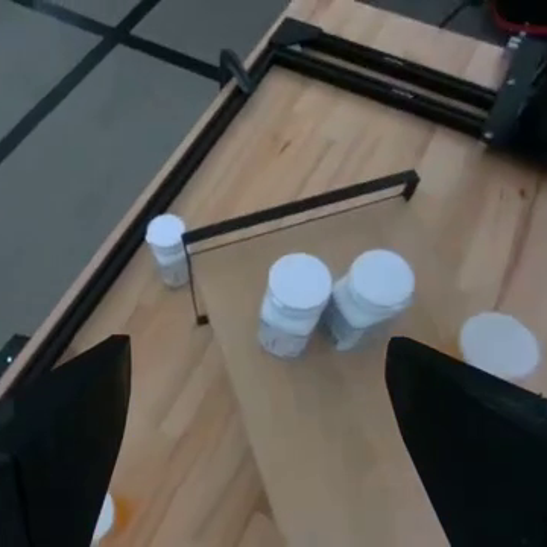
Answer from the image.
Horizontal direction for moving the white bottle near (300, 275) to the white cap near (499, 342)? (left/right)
right
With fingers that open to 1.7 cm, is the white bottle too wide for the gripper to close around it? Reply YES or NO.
YES
